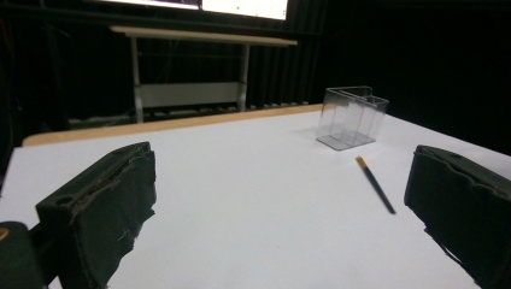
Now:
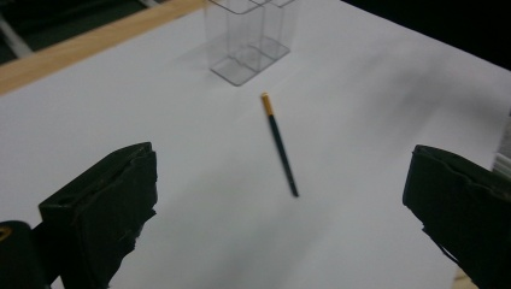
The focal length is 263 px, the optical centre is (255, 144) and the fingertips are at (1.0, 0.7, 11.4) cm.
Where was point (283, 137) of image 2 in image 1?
[378, 180]
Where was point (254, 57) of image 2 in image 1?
[350, 139]
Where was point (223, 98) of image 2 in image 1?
[326, 155]
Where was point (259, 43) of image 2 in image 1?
[354, 134]
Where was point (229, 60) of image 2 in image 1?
[331, 138]
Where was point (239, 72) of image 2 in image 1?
[338, 144]
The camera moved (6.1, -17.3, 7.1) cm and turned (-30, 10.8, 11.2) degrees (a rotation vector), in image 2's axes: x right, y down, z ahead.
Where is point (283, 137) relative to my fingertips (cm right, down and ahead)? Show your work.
Same point in image 1: (378, 180)
Lens distortion: small
With the camera's turn undone = (378, 180) rotated by (30, -10.8, -11.2) degrees = (320, 18)
Disparity in y = 18 - 137 = -119 px
Pixels from centre = 18 - 144 = -126 px
Depth = (focal length * move down - pixels from centre * move ahead) / disparity = (263 * (-17.3) - (-126) * 7.1) / (-119) = (-4549.9 - (-894.6)) / (-119) = -3655.3 / (-119) = 30.7 cm
Right of the camera = (x - centre x) * depth / focal length = (283 - 255) * 30.7 / 263 = 3.3 cm
Down from the camera = (y - centre y) * depth / focal length = (137 - 144) * 30.7 / 263 = -0.8 cm
From the fingertips = (right, down, depth) - fingertips = (3.3, -0.8, 30.7) - (1.0, 0.7, 11.4) = (2.3, -1.5, 19.3) cm
Would the fingertips close on that exact spot? no
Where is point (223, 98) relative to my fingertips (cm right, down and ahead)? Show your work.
Same point in image 1: (326, 155)
Lens distortion: small
With the camera's turn undone = (326, 155) rotated by (30, -10.8, -11.2) degrees = (266, -2)
Disparity in y = -2 - 98 = -100 px
Pixels from centre = -2 - 144 = -146 px
Depth = (focal length * move down - pixels from centre * move ahead) / disparity = (263 * (-17.3) - (-146) * 7.1) / (-100) = (-4549.9 - (-1036.6)) / (-100) = -3513.3 / (-100) = 35.1 cm
Right of the camera ≈ -4.3 cm
Down from the camera ≈ -6.3 cm
From the fingertips = (right, down, depth) - fingertips = (-4.3, -6.3, 35.1) - (1.0, 0.7, 11.4) = (-5.3, -7.0, 23.7) cm
Would the fingertips close on that exact spot? no
